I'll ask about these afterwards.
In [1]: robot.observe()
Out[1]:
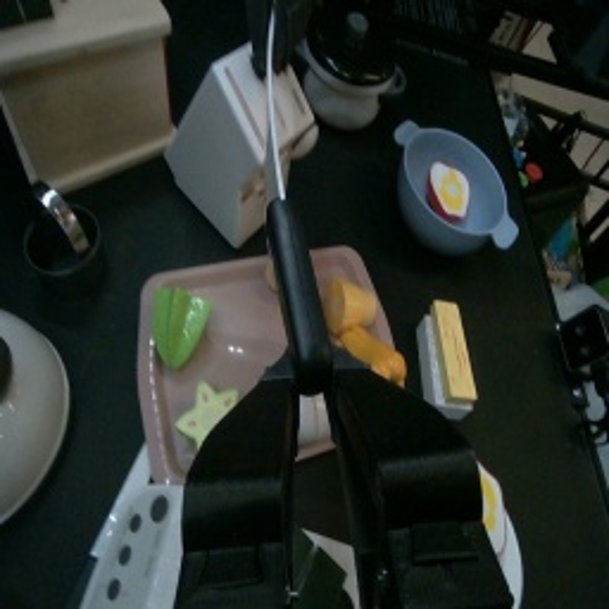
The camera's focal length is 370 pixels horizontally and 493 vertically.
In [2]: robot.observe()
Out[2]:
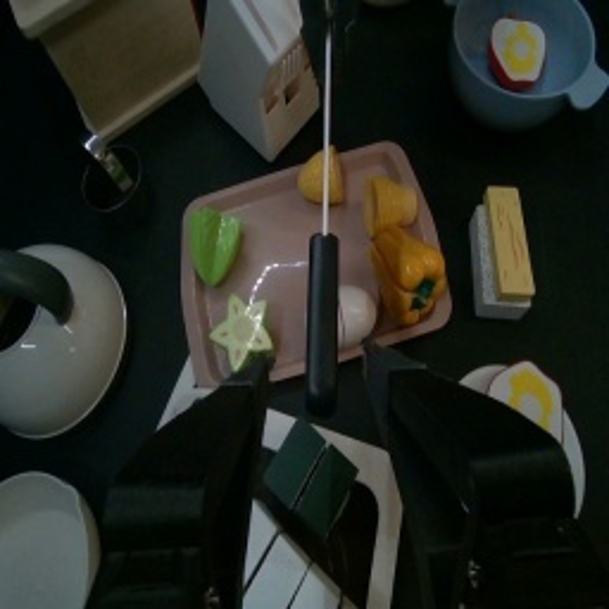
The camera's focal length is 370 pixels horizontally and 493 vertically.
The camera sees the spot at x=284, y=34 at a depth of twenty-five centimetres.
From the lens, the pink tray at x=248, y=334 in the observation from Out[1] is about thirty-two centimetres away.
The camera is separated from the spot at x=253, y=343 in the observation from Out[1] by thirty-two centimetres.
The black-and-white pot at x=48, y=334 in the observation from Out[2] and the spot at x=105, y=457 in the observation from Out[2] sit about eight centimetres from each other.
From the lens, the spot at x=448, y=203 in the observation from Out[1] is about thirty-nine centimetres away.
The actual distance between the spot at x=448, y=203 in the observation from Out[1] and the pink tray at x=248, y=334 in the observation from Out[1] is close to twenty-four centimetres.
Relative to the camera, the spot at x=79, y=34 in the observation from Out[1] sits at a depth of twenty-eight centimetres.
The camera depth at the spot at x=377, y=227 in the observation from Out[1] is forty centimetres.
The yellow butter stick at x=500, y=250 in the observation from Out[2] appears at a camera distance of twenty-seven centimetres.
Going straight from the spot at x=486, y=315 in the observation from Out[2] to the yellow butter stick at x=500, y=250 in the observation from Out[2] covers four centimetres.
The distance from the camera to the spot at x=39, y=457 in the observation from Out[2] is twenty-nine centimetres.
